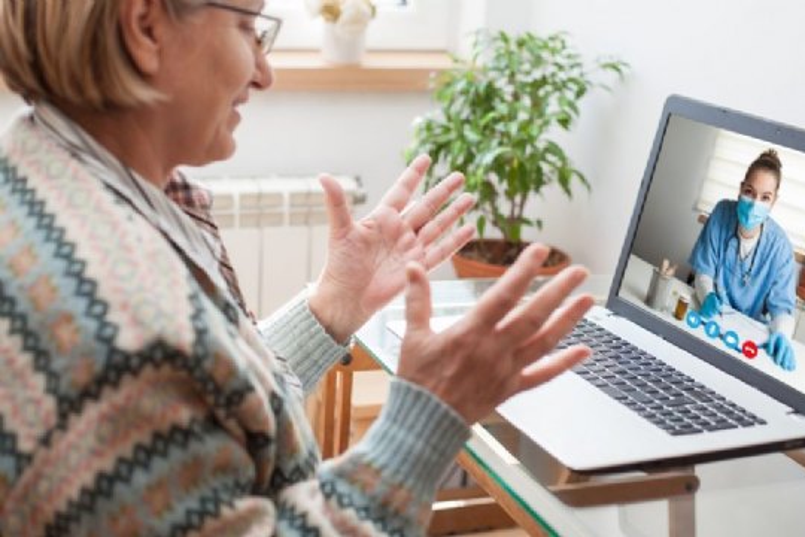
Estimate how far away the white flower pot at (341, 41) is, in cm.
250.4
